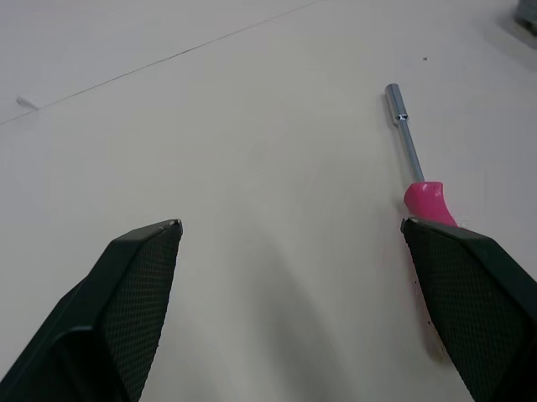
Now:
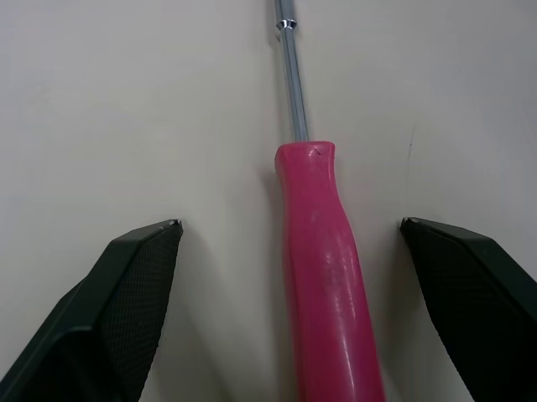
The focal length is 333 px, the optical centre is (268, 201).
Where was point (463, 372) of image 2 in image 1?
on the gripper
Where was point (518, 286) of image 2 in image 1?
on the gripper
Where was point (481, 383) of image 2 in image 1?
on the gripper
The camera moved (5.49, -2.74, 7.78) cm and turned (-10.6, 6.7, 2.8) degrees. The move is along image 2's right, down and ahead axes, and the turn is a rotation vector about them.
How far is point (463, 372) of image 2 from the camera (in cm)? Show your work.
Same point in image 1: it moves with the camera, so can't triangulate
Depth by eye ~ 7.1 cm
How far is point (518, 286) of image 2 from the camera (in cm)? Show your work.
Same point in image 1: it moves with the camera, so can't triangulate
Depth by eye ~ 6.0 cm
